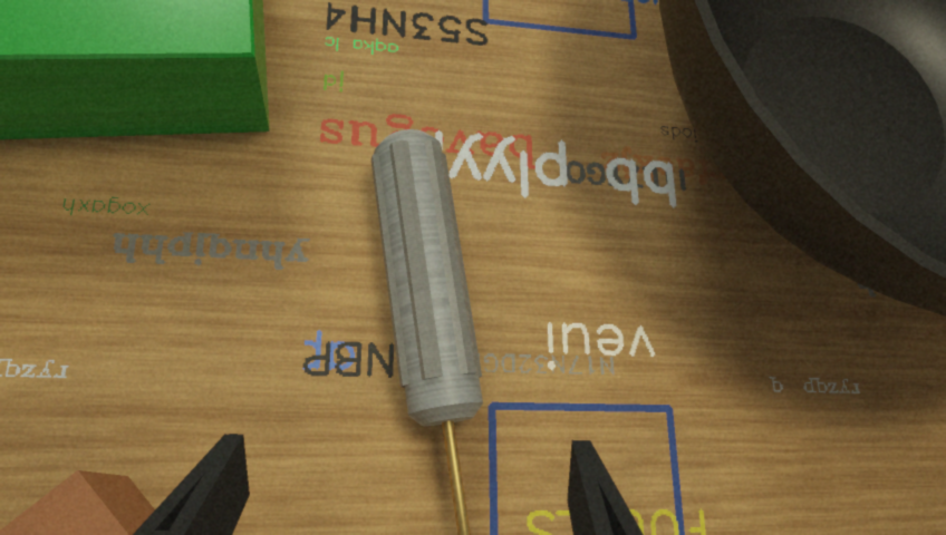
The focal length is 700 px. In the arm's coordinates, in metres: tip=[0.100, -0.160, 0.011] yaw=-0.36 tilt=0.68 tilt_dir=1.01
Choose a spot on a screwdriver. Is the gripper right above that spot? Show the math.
Screwdriver: at (427, 291)
Going straight down, the gripper lands at: (389, 477)
Error right in the picture ≈ 0.006 m
Error up in the picture ≈ 0.044 m
Picture right, in the arm's axes = (cos(yaw), sin(yaw)) = (cos(-0.36), sin(-0.36)) = (0.936, -0.352)
Picture up, in the arm's axes = (-sin(yaw), cos(yaw)) = (0.352, 0.936)
Move = error right × picture right + error up × picture up = 0.006 × (0.936, -0.352) + 0.044 × (0.352, 0.936) = (0.021, 0.039) m
New position = tip + move = (0.100, -0.160) + (0.021, 0.039) = (0.121, -0.121) m
Length of the move = √(0.021² + 0.039²) = 0.044 m
Lined up (within 0.02 m)? 0.044 ≥ 0.02, so no
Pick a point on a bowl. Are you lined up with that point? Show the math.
Bowl: at (839, 115)
Going straight down, the gripper lands at: (389, 477)
Error right in the picture ≈ 0.144 m
Error up in the picture ≈ 0.120 m
Picture right, in the arm's axes = (cos(yaw), sin(yaw)) = (cos(-0.36), sin(-0.36)) = (0.936, -0.352)
Picture up, in the arm's axes = (-sin(yaw), cos(yaw)) = (0.352, 0.936)
Move = error right × picture right + error up × picture up = 0.144 × (0.936, -0.352) + 0.120 × (0.352, 0.936) = (0.177, 0.062) m
New position = tip + move = (0.100, -0.160) + (0.177, 0.062) = (0.277, -0.098) m
Length of the move = √(0.177² + 0.062²) = 0.188 m
Lined up (within 0.02 m)? 0.188 ≥ 0.02, so no
